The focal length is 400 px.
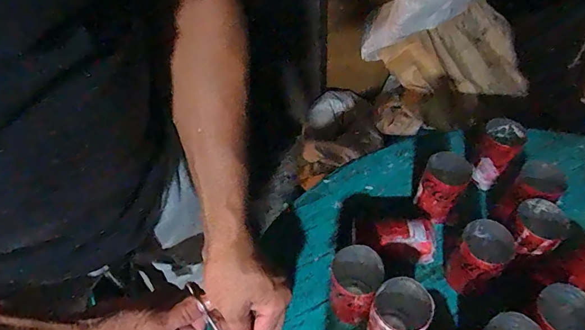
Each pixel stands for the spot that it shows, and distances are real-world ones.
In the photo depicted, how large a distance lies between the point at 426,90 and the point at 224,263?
0.980 metres

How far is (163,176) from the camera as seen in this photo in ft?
1.518

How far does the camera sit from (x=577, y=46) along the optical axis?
72.7 centimetres

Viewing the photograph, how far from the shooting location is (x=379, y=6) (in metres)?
1.223

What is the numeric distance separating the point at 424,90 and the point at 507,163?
0.727 meters

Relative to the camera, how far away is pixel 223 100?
38.6cm

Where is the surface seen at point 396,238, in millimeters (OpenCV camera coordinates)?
(120, 85, 466)

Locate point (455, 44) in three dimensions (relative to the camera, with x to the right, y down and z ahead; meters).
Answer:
(0.466, -0.345, 1.113)

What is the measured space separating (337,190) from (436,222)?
14.3cm

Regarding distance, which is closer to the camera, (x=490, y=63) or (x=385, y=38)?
(x=490, y=63)

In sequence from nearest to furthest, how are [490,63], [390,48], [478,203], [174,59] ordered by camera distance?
[174,59]
[478,203]
[490,63]
[390,48]

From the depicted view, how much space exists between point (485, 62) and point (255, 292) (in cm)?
102.1

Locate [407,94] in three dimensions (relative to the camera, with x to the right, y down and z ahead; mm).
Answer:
(363, -224, 1247)

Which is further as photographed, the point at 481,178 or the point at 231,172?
the point at 481,178

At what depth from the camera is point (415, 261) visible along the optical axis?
502 millimetres

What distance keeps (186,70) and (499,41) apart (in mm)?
1023

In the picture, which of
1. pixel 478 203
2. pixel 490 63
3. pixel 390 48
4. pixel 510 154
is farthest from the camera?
pixel 390 48

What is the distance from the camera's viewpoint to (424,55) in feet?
3.856

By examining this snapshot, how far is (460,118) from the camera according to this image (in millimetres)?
1143

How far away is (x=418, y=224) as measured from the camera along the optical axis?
18.94 inches

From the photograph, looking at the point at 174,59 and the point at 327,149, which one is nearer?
the point at 174,59

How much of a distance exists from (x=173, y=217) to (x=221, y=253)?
160 mm

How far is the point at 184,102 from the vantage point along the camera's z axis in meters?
0.393
